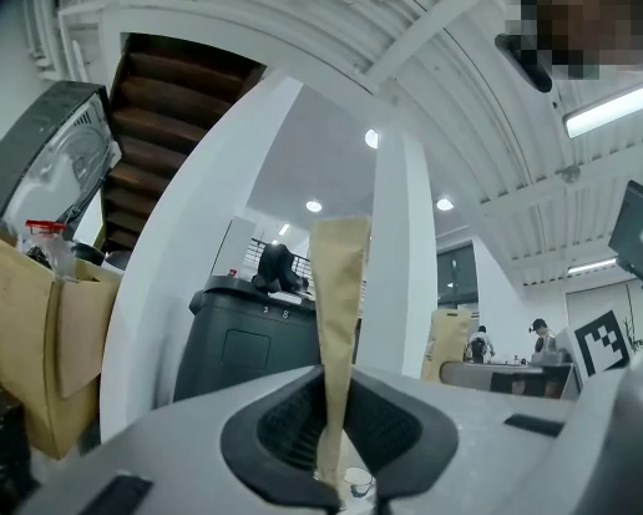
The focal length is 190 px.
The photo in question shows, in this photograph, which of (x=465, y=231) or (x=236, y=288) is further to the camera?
(x=465, y=231)

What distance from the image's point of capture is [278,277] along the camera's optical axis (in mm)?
764

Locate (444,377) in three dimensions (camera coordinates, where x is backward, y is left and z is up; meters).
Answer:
(-0.150, -0.128, -0.124)

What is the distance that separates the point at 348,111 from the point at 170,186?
49.03 inches

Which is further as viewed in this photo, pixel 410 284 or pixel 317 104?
pixel 317 104

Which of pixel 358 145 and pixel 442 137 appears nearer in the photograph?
pixel 442 137

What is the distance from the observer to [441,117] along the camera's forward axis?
1.220 meters

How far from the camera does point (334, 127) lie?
13.318 ft

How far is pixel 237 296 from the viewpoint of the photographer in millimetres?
622

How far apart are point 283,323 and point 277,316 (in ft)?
0.124

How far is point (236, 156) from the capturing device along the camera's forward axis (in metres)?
0.906

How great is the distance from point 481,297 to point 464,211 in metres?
4.297

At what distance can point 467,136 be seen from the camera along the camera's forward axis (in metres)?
1.270

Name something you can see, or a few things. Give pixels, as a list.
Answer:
- tan paper strip (342, 296)

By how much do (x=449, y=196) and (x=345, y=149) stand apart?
3.617 m

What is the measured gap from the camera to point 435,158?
1356 mm

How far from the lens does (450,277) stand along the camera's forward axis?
18.519 ft

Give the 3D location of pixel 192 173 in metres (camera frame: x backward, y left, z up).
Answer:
(-0.567, 0.446, 0.296)
